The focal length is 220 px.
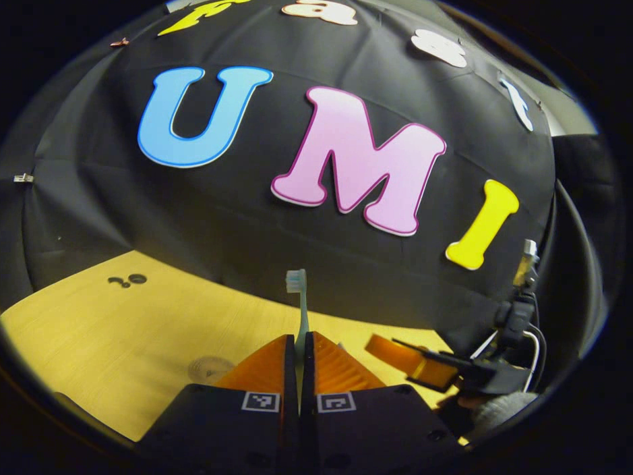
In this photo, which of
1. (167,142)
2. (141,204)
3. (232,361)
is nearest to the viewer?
(232,361)

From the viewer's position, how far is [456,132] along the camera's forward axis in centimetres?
40.9

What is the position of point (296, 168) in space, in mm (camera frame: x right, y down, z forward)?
(-39, -163, 426)

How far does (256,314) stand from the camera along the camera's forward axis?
0.520 meters

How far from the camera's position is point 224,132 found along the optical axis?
38.1 centimetres

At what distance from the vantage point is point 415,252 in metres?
0.504

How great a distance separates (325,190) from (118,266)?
0.635 m

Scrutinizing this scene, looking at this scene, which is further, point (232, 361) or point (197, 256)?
point (197, 256)

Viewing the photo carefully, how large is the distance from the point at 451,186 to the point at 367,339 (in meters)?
0.505

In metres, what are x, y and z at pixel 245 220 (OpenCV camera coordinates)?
(-0.164, -0.046, 0.477)

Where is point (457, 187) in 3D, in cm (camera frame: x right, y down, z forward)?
(36.4, -14.5, 45.6)

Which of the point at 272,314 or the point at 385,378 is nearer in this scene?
the point at 385,378

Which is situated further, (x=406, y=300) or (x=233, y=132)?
(x=406, y=300)

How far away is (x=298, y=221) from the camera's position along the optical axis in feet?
1.562

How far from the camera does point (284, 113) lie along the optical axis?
380 millimetres

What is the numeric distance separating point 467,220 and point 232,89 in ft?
2.254

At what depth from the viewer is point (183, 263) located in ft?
1.849

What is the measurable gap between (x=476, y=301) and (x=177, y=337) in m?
0.876

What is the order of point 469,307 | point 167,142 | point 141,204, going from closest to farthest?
point 167,142, point 141,204, point 469,307

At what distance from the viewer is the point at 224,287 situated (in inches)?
23.36

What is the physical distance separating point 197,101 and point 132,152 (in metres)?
0.242

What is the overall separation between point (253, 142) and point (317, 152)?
0.136 m

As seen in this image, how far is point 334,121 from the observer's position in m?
0.393
